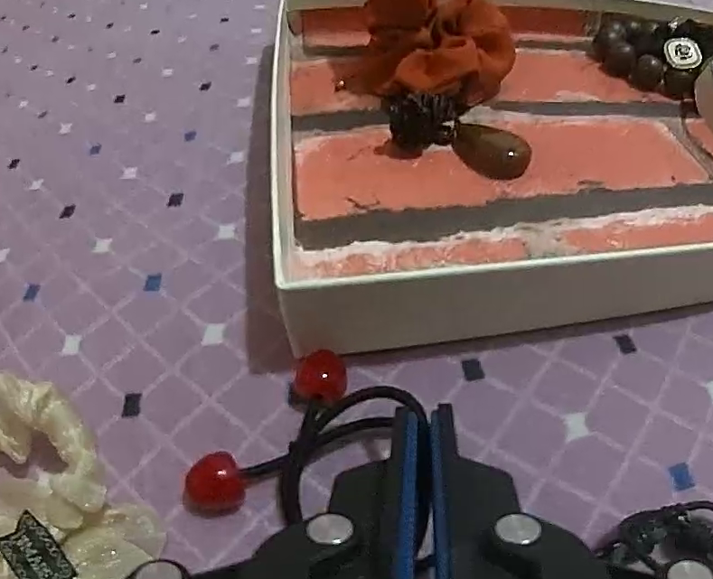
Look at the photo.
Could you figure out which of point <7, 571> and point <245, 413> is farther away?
Point <245, 413>.
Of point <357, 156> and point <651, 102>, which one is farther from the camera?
Point <651, 102>.
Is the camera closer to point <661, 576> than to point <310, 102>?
Yes.
